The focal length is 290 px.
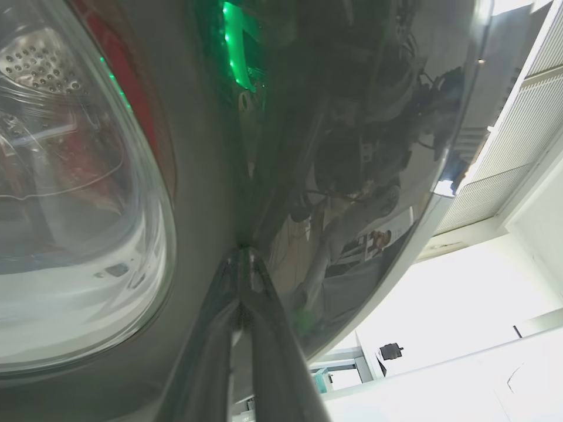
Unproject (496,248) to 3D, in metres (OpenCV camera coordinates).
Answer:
(1.684, 0.297, 2.393)

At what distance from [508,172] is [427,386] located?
1.45 m

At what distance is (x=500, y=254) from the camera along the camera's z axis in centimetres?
236.8

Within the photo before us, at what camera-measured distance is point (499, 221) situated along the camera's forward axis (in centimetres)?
246.0

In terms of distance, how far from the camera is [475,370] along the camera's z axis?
1.33 meters

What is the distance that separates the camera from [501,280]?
225.9 centimetres

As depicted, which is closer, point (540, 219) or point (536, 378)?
point (536, 378)

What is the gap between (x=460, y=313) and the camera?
2189mm

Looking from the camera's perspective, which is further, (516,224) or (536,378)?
(516,224)

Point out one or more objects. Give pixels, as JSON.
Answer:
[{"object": "round glass-windowed washing machine door", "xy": [214, 147]}]

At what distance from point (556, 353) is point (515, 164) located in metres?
1.16

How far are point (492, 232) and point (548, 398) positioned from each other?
150.8 centimetres

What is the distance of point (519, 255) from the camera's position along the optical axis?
2.32 meters

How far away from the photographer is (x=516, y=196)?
2.22 meters

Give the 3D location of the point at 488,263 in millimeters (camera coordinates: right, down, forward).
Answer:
(1595, 405, 2349)

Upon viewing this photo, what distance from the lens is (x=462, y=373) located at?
1347 mm

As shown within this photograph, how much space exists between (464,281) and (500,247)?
41.9 cm
